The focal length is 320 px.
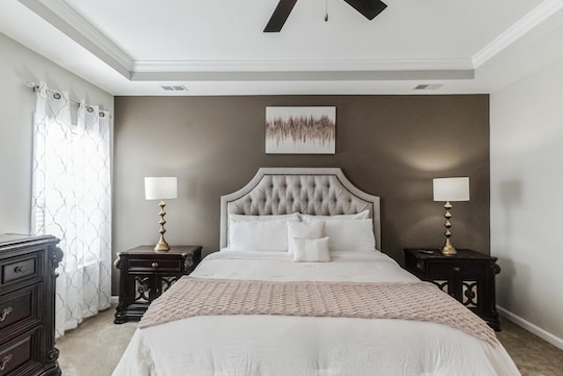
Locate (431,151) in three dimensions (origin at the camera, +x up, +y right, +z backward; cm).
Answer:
(44, 181, -386)

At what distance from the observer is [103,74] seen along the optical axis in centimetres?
329

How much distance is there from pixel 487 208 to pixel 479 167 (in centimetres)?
51

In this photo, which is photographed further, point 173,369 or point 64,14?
point 64,14

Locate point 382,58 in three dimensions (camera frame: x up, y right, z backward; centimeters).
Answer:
(135, 105, -333)

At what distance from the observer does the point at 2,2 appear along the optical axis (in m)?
2.07

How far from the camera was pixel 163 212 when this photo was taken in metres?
3.61

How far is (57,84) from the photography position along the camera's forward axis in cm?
308

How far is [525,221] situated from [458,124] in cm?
130

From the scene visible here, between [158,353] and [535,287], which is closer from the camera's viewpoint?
[158,353]

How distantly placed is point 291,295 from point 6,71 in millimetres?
2790

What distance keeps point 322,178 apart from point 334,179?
148 millimetres

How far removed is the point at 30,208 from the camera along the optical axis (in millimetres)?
2747

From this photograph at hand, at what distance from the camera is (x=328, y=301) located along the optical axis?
190 cm

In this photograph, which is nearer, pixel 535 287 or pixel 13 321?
pixel 13 321

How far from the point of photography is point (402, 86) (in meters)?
3.61

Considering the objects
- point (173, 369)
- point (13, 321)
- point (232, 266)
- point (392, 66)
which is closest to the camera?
point (173, 369)

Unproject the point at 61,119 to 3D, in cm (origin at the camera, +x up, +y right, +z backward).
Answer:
(65, -209, -305)

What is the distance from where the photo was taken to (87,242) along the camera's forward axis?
346 centimetres

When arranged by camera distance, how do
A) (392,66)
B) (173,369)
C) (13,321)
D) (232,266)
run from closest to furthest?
1. (173,369)
2. (13,321)
3. (232,266)
4. (392,66)

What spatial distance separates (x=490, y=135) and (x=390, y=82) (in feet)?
4.82

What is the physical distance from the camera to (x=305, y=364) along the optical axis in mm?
1578

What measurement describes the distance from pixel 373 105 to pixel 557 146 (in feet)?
5.98
